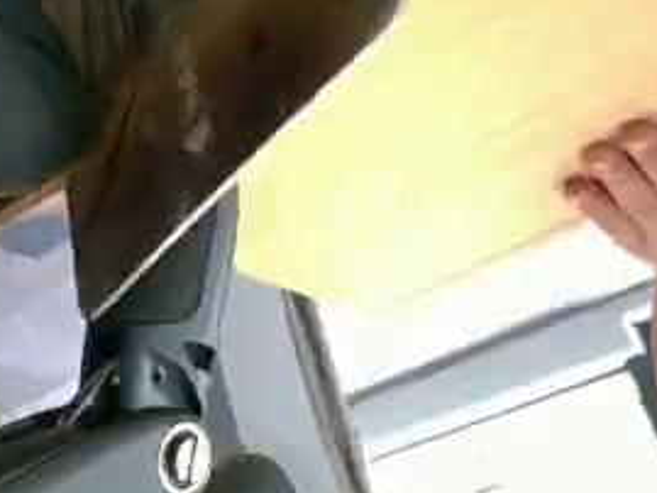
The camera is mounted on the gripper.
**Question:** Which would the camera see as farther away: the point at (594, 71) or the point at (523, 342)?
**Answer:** point at (523, 342)

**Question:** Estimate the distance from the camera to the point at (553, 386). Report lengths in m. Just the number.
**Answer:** 3.56

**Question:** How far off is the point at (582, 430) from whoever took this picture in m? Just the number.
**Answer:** 3.67

